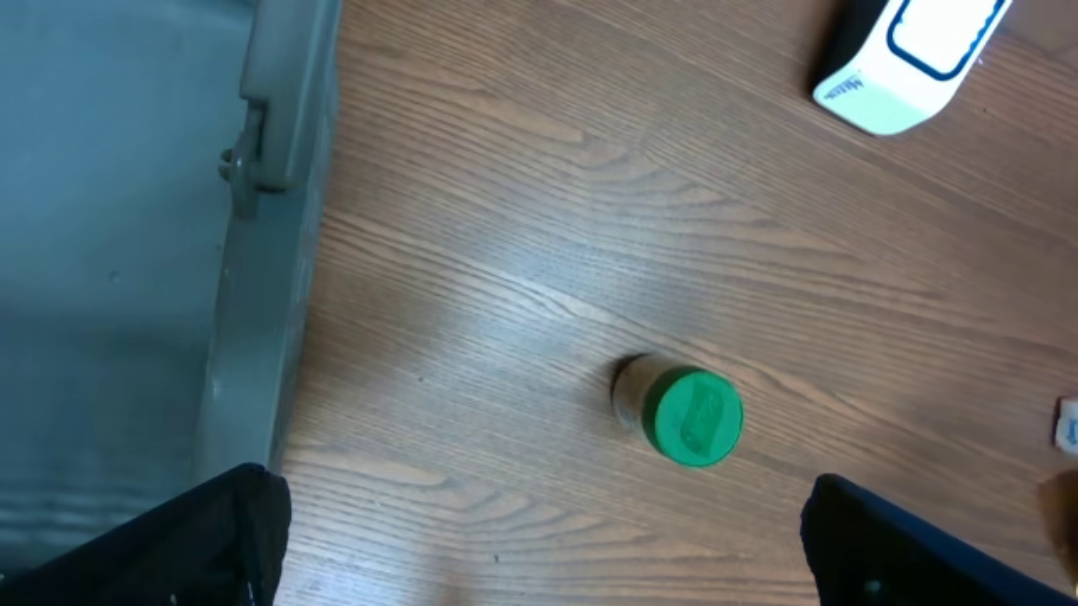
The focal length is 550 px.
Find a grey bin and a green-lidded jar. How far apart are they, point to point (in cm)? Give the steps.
Grey bin: pixel (159, 251), depth: about 35.9 cm
Green-lidded jar: pixel (679, 406), depth: about 36.1 cm
Difference across the image: about 35.9 cm
Depth difference = 36.1 - 35.9 = 0.2 cm
Straight-line distance = sqrt(difference across the image^2 + depth difference^2) = sqrt(35.9^2 + 0.2^2) = 35.9 cm
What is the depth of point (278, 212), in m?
0.129
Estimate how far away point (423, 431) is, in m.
0.410
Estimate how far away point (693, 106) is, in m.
0.443
